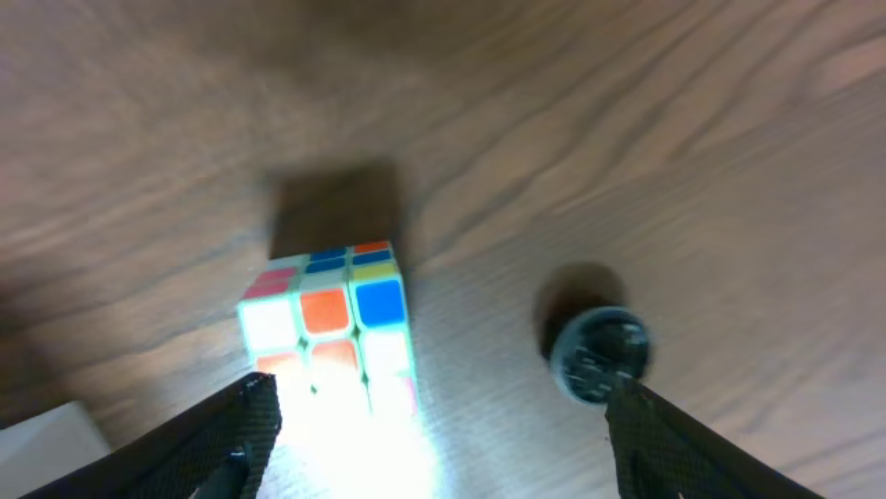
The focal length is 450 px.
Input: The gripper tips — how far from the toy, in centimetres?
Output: 7.2cm
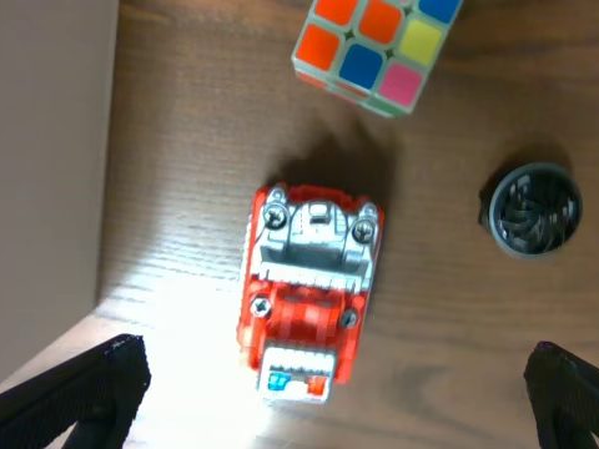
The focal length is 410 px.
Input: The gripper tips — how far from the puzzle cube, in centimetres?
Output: 13.0cm
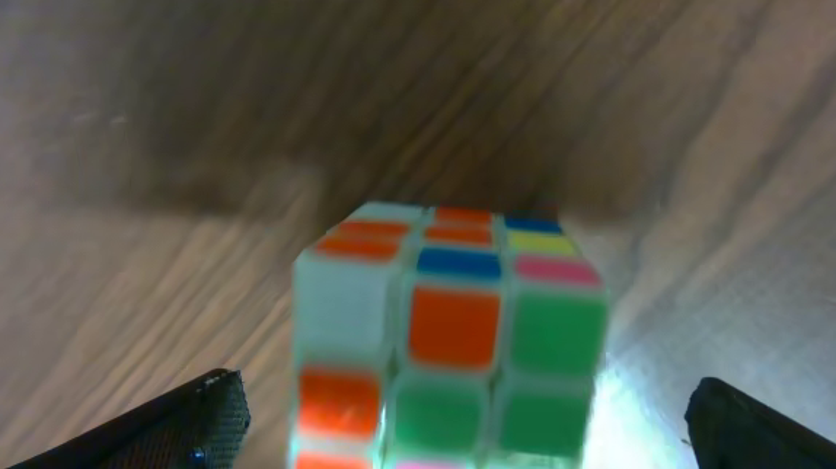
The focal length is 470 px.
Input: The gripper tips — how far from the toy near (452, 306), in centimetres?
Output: 2.8cm
